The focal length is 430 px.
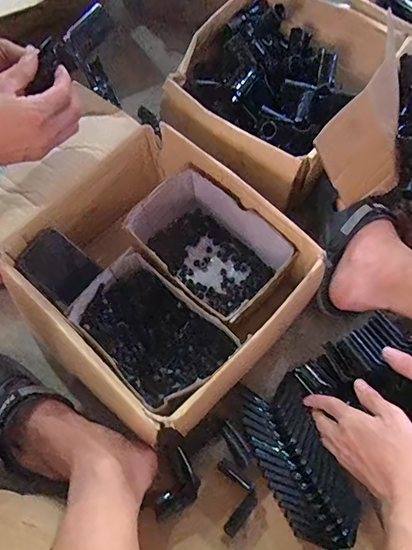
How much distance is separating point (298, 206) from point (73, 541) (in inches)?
20.21

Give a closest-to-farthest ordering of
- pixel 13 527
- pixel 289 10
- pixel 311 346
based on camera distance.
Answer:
1. pixel 13 527
2. pixel 311 346
3. pixel 289 10

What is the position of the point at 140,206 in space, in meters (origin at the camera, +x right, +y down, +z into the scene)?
(-0.093, -0.098, 0.617)

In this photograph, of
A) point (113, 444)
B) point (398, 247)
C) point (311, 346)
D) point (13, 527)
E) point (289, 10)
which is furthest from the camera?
point (289, 10)

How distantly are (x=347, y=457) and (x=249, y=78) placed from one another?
0.554 m

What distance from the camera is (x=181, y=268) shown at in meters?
0.669

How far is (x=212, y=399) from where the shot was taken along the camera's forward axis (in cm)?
48.4

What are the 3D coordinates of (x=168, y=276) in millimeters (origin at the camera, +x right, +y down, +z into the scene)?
(-49, 2, 566)

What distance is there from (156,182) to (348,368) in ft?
1.299

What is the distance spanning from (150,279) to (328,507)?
1.187 feet

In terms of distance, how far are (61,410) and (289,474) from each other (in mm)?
293

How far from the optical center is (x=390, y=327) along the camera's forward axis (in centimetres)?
54.8

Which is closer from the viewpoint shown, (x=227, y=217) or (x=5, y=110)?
(x=5, y=110)

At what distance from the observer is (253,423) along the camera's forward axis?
1.832 ft

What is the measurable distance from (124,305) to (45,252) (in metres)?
0.128

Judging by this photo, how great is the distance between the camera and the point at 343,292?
58.9 cm

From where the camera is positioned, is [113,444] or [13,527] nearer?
[13,527]

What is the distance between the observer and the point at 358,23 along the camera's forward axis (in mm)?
733

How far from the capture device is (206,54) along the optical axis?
2.456ft

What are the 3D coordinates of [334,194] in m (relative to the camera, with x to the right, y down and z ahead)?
(0.183, -0.115, 0.614)

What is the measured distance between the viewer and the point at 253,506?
53.4 centimetres

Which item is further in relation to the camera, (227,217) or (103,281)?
(227,217)

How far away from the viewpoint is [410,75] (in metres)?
0.652
